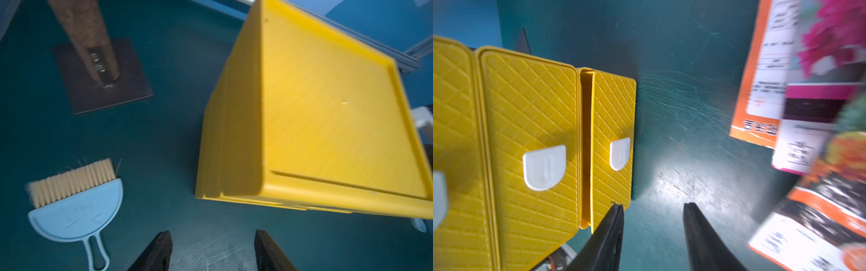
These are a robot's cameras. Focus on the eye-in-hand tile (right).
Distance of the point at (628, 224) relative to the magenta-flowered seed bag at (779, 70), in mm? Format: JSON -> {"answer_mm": 274}
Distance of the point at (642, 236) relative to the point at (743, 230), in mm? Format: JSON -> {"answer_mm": 150}
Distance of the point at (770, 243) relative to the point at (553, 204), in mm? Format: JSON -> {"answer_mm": 209}
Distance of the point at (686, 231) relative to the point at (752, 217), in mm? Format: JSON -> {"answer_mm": 103}
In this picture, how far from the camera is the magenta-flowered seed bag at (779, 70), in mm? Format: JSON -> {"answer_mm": 129}
